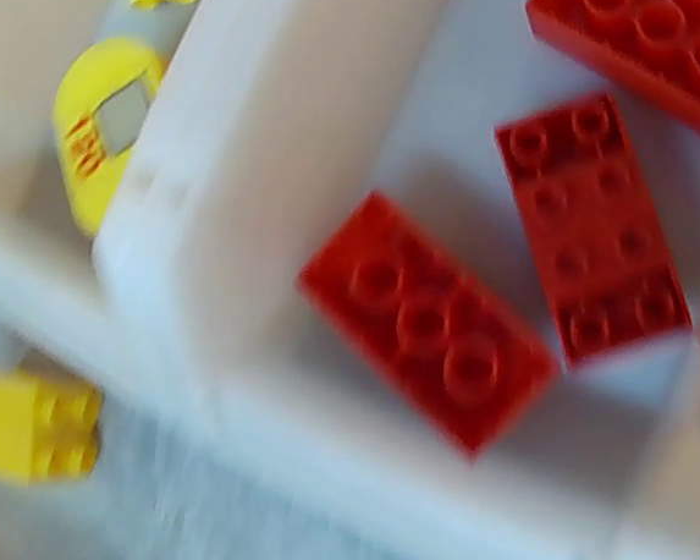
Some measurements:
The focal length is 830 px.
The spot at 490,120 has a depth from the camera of 0.222 m.
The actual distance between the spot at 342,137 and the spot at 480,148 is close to 0.041 m.
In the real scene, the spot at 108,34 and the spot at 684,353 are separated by 0.215 m, point to point.
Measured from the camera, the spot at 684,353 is 0.196 m away.
